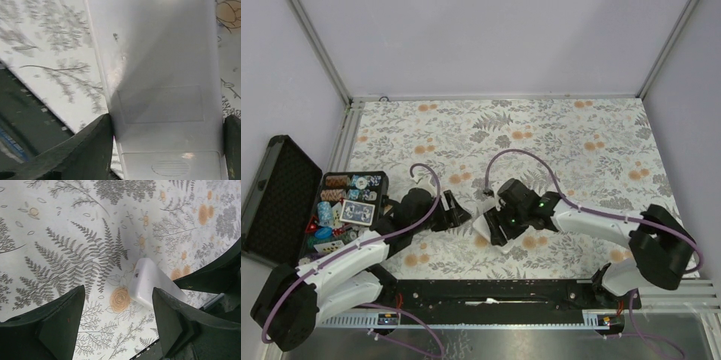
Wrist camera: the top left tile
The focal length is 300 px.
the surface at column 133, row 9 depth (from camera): 11.9 centimetres
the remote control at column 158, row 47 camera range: 12.3 centimetres
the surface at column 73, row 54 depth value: 22.1 centimetres
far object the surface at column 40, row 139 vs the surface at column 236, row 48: the surface at column 40, row 139
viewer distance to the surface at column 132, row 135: 14.3 centimetres
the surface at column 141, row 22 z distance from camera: 12.0 centimetres
